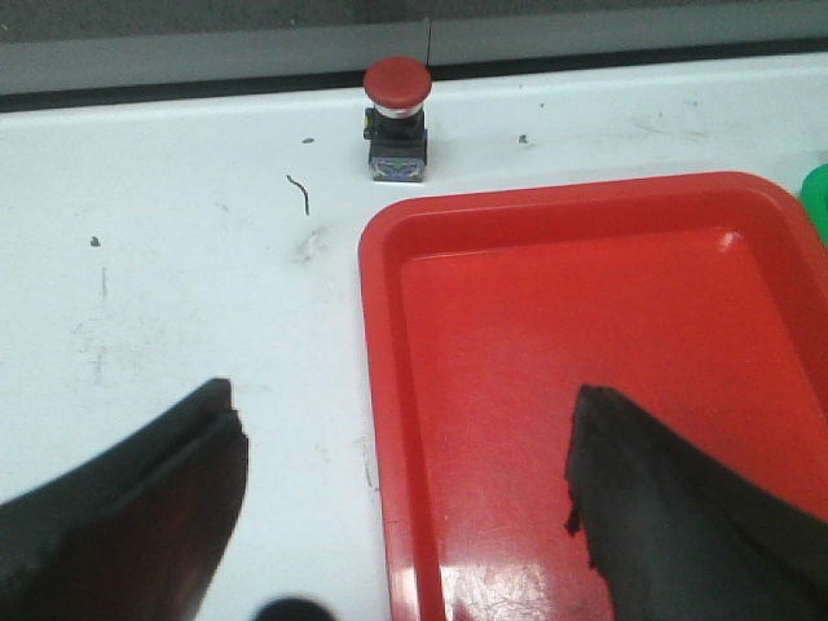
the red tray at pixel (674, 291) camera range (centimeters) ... 37.7
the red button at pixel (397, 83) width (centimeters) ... 3.8
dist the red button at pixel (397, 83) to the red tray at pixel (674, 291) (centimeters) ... 20.2
